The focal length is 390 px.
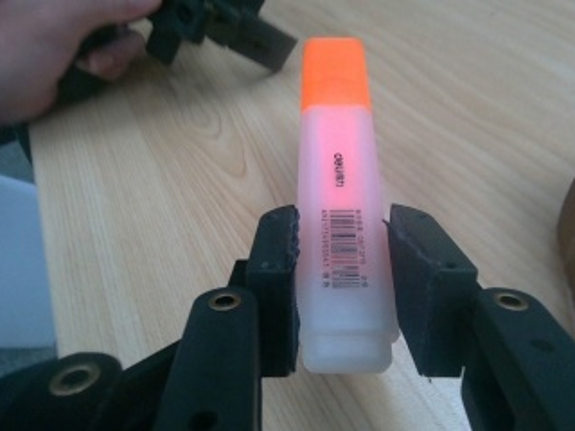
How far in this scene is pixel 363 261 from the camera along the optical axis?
85 millimetres

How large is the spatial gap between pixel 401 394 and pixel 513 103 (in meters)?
0.165

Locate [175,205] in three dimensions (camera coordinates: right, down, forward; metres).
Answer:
(-0.055, -0.005, 0.196)

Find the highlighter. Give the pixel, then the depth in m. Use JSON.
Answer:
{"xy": [340, 171], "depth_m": 0.095}

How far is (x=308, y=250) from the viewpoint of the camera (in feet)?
0.290

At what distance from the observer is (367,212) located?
0.090m

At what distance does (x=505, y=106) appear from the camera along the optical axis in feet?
0.661

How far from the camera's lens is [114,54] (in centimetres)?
24.4

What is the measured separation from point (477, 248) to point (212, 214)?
0.387 ft

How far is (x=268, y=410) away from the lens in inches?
5.13

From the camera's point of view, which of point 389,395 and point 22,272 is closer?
point 389,395

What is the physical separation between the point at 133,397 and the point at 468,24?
292 mm

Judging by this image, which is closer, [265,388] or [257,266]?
[257,266]

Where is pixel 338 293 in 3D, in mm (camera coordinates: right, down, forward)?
(11, 17, 82)

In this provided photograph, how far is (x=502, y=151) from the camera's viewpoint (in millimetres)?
183

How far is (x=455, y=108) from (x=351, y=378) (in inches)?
6.02

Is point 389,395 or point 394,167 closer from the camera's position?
point 389,395

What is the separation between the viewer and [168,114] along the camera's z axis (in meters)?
0.246
